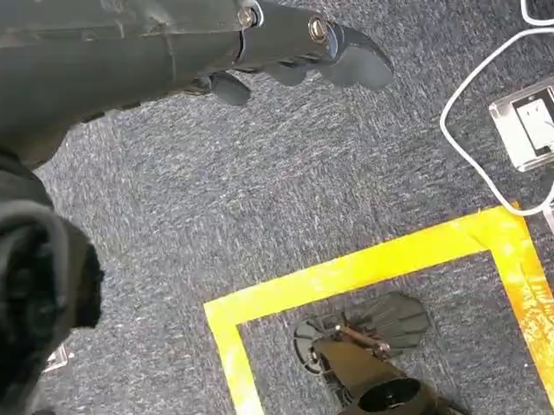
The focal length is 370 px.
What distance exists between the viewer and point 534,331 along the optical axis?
0.466m

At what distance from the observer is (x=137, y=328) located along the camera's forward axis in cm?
76.6

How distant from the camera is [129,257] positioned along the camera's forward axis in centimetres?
77.3

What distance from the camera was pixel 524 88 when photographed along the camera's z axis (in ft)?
1.546

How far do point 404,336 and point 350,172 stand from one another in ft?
0.860

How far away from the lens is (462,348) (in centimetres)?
50.5

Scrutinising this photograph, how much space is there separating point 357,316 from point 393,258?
107 mm

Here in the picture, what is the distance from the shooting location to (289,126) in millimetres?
625

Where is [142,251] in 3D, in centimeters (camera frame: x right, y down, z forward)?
(-26.5, 8.7, 75.9)

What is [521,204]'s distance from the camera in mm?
474

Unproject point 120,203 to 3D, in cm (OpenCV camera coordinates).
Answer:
(-31.6, -0.8, 78.2)

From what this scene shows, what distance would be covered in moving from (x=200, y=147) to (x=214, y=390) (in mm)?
449

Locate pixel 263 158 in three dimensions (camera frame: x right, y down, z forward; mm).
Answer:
(-22, -84, 645)

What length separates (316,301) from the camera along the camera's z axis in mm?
602

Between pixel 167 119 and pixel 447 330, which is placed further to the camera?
pixel 167 119

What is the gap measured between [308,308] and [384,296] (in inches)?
5.08

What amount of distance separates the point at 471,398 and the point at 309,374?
24.7 cm

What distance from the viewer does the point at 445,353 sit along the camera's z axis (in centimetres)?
51.5

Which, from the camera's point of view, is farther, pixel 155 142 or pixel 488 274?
pixel 155 142

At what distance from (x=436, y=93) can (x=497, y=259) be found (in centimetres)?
25.2
